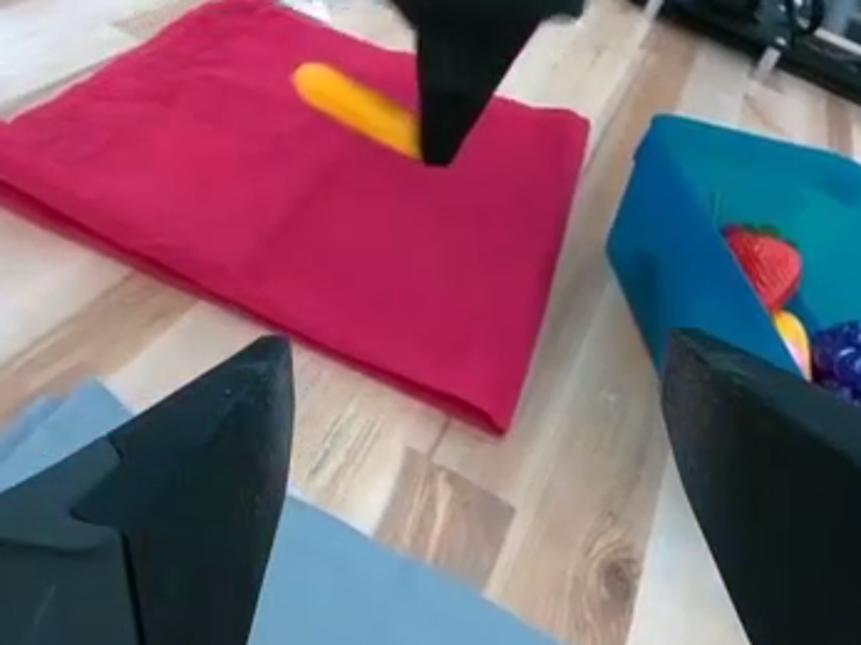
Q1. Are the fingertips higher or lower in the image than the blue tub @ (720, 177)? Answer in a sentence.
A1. In the image, the fingertips appear lower than the blue tub @ (720, 177).

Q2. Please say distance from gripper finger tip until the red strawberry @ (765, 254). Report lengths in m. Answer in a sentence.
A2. The red strawberry @ (765, 254) is located 0.301m from the end effector's fingertips.

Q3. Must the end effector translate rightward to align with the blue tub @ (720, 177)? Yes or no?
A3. yes

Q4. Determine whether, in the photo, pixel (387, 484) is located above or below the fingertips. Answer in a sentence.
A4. In the photo, pixel (387, 484) is below the fingertips.

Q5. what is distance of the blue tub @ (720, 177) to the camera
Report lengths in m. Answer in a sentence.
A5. From the viewpoint of this photo, the blue tub @ (720, 177) is 0.394m away.

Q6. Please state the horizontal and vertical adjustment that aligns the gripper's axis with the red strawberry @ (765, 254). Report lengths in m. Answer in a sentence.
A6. To line the gripper up with the red strawberry @ (765, 254) in its own frame, it should move 0.156m to the right and 0.082m down.

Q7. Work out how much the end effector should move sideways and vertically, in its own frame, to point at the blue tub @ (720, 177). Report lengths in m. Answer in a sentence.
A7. The alignment correction needed for the blue tub @ (720, 177) in gripper coordinates is 0.146m to the right and 0.057m down.

